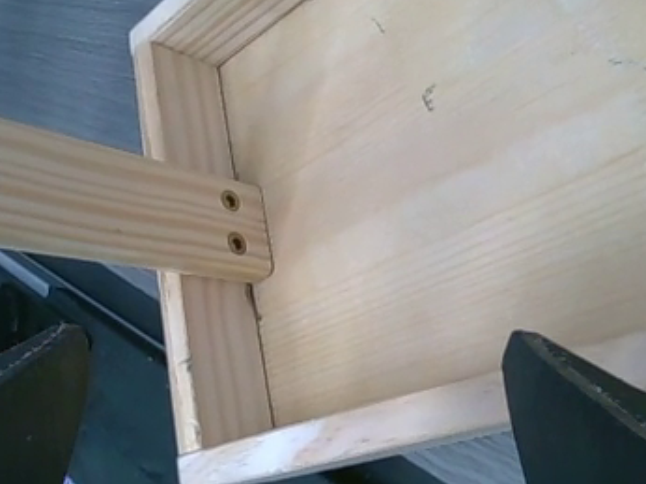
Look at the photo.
Given the spot at pixel (172,479) and the spot at pixel (495,169), return the one closer to the camera. the spot at pixel (495,169)
Given the spot at pixel (478,99) and the spot at pixel (645,322), return the one closer to the camera. the spot at pixel (645,322)
Given the spot at pixel (611,19) and the spot at pixel (424,66), return the one closer to the camera. the spot at pixel (611,19)
Could you tell me how far apart the spot at pixel (611,19) and the spot at pixel (478,99) really are? about 5.6 cm
How much distance separates the camera from the spot at pixel (449,402)? about 23.1 cm
From the spot at pixel (424,66), how far is the spot at pixel (645,322)? about 13.8 cm
Between the spot at pixel (172,479) and the spot at pixel (495,169), what's the distance? about 24.1 cm
